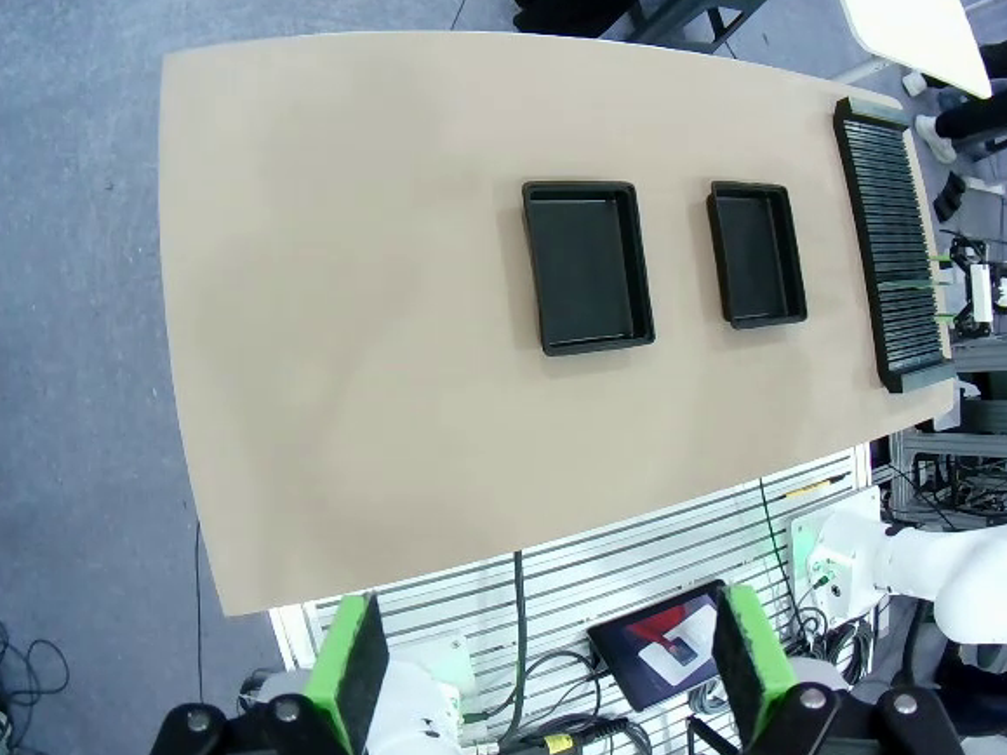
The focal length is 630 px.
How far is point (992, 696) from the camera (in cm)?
204.1
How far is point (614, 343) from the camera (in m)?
0.683
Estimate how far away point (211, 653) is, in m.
1.289
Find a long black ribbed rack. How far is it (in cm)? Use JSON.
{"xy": [868, 127], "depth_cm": 87.7}
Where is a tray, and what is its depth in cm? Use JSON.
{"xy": [581, 223], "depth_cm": 69.5}
